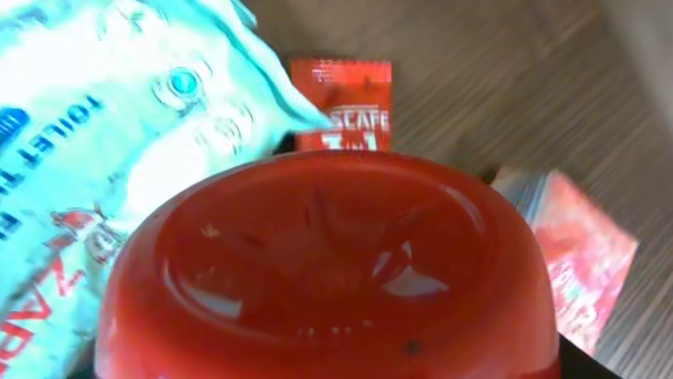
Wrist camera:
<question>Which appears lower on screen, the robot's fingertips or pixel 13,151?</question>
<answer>the robot's fingertips</answer>
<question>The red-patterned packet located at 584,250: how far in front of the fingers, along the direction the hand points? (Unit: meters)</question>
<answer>0.042 m</answer>
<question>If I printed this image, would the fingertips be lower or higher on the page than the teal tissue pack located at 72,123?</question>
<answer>lower</answer>
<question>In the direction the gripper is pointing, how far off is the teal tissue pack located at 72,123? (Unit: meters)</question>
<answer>0.015 m</answer>
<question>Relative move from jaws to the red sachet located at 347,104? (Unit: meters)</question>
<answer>left by 0.001 m / up by 0.031 m / forward by 0.048 m</answer>
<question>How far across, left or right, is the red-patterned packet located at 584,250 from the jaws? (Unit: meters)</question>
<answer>right by 0.080 m</answer>
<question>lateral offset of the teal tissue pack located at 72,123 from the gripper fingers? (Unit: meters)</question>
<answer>left by 0.063 m</answer>
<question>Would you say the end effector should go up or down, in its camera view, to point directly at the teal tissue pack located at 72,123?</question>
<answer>up</answer>
